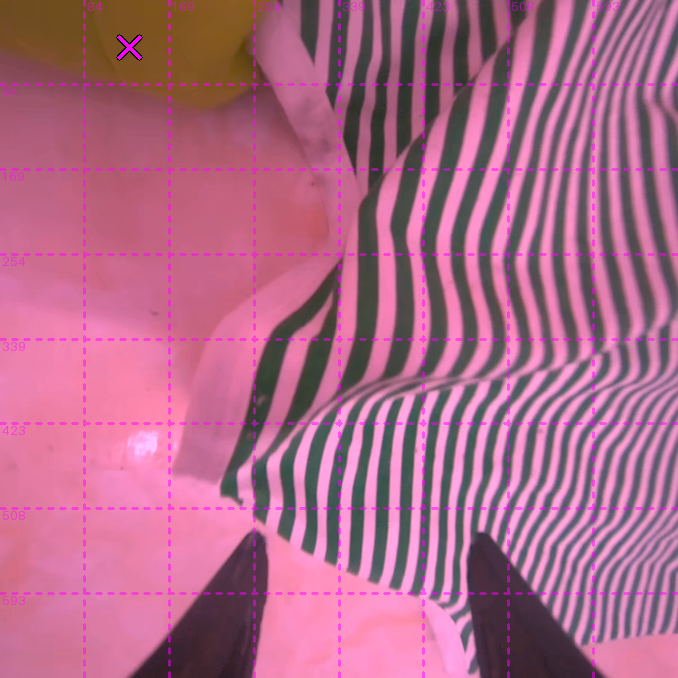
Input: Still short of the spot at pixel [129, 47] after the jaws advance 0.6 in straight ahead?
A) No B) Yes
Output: B)
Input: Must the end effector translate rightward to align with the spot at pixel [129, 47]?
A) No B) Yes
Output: A)
